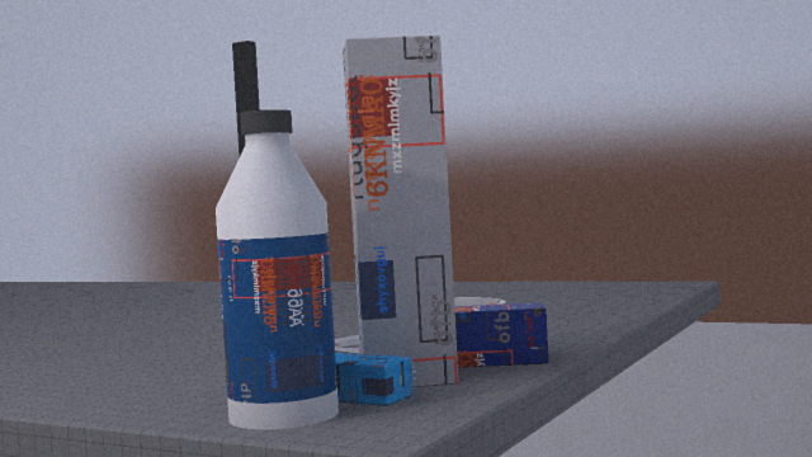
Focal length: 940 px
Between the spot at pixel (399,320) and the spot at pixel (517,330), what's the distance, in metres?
0.104
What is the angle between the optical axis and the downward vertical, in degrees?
88
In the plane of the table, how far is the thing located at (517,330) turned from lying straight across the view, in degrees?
3
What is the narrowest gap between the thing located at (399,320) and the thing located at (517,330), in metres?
0.007
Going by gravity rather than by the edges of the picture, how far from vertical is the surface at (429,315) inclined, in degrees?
0
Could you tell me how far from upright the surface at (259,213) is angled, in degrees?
0
